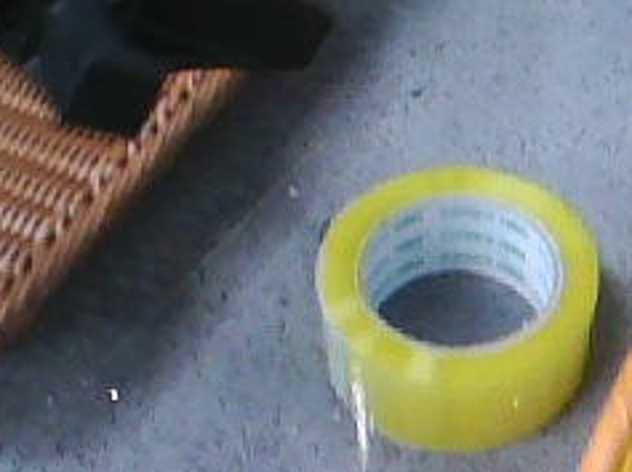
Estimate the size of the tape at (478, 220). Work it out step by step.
Physical span: about 11.8 cm
Opposite edges: (452, 166), (465, 448)
Span in the image = sqrt((465 - 452)^2 + (448 - 166)^2) = 282 px
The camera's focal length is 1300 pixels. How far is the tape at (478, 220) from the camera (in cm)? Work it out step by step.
Distance from the camera = focal length * physical span / span in the image = 1300 * 11.8 / 282 = 54.4 cm
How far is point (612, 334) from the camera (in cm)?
55.0
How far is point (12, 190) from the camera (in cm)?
57.3
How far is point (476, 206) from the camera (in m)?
0.54
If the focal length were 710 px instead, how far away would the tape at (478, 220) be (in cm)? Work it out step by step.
Distance from the camera = focal length * physical span / span in the image = 710 * 11.8 / 282 = 29.7 cm
